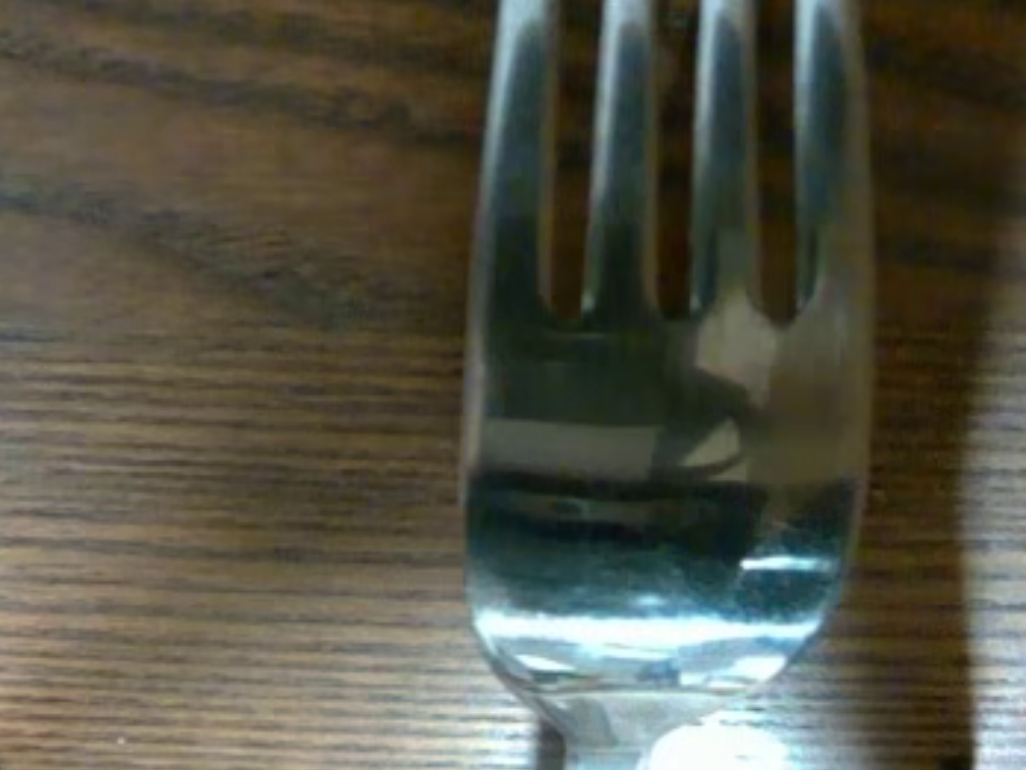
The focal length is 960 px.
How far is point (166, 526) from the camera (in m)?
0.083
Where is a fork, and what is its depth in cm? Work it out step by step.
Location: (661, 426)
Endpoints: (464, 472), (865, 472)
Size in pixels = 865 − 464 = 401 px
Actual size ≈ 2.7 cm
Distance from the camera = focal length × actual size ÷ size in pixels = 960 × 2.7 ÷ 401 = 6.5 cm
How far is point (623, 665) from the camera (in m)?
0.068
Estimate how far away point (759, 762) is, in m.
0.093
